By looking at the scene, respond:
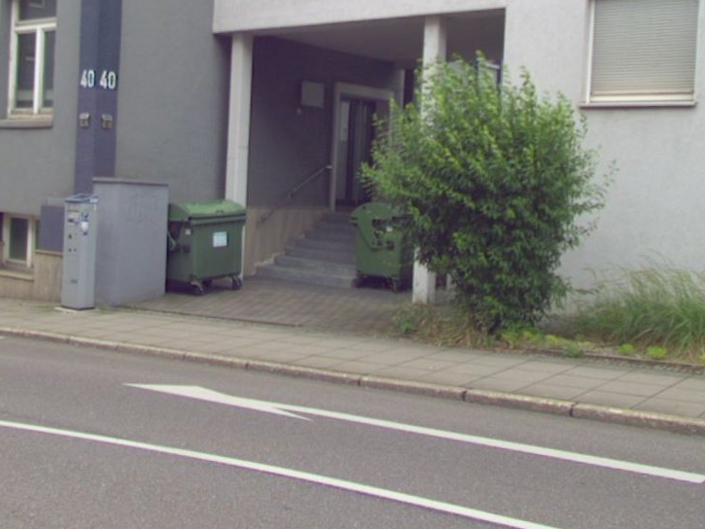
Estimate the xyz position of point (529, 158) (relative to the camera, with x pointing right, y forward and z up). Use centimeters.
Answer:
(187, 1071, 111)

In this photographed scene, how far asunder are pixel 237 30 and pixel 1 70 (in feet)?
13.8

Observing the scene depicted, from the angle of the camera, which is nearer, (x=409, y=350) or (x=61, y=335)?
(x=409, y=350)

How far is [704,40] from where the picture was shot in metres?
12.0

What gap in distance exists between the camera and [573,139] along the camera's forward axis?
10586mm

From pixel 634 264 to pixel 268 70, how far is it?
8.16m

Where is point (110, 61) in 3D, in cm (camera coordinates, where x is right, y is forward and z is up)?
(-378, 1465, 307)

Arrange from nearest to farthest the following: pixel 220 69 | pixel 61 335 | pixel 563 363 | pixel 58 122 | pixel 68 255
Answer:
pixel 563 363 → pixel 61 335 → pixel 68 255 → pixel 58 122 → pixel 220 69

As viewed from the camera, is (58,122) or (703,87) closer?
(703,87)

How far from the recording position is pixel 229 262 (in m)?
15.6

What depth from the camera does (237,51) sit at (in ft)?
54.1

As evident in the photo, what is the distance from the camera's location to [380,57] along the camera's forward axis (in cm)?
2044

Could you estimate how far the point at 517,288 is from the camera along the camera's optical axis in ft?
35.9

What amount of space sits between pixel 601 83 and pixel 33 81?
10.4 metres

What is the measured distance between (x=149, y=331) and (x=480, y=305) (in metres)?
4.22

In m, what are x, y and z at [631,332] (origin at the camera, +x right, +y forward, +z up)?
(2.90, 10.74, -0.67)

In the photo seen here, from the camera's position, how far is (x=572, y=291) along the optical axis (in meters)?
11.2

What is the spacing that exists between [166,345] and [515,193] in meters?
4.29

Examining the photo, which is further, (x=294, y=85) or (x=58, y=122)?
(x=294, y=85)

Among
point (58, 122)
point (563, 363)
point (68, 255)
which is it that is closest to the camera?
point (563, 363)

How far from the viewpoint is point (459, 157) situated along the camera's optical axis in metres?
10.8

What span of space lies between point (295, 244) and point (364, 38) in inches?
160

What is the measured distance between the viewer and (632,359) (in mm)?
10105
